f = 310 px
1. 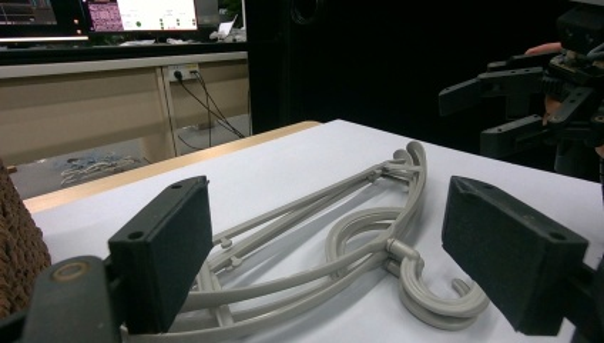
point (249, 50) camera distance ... 144.3 centimetres
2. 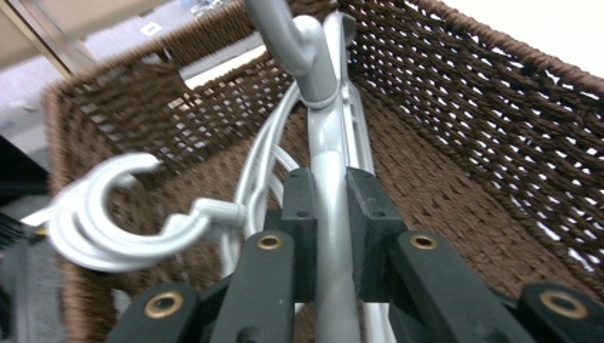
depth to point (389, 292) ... 7.8 centimetres
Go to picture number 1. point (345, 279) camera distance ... 26.8 centimetres
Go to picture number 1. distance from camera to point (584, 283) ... 6.5 centimetres
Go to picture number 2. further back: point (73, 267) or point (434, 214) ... Point (434, 214)
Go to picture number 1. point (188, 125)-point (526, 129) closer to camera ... Point (526, 129)
